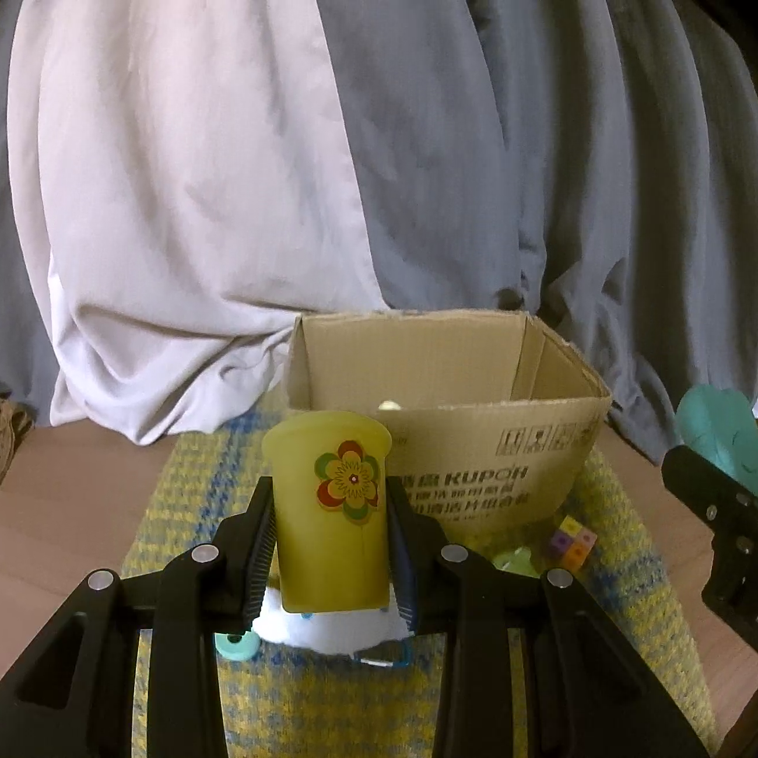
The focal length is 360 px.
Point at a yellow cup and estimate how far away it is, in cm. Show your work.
Location: (325, 456)
Opposite edges: (276, 511), (385, 511)
Size in the image = 385 − 276 = 109 px
Physical size ≈ 3.1 cm
Distance = focal length × physical size / size in the image = 360 × 3.1 / 109 = 10.2 cm
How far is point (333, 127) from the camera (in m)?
0.34
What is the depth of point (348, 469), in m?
0.10
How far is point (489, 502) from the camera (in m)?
0.25
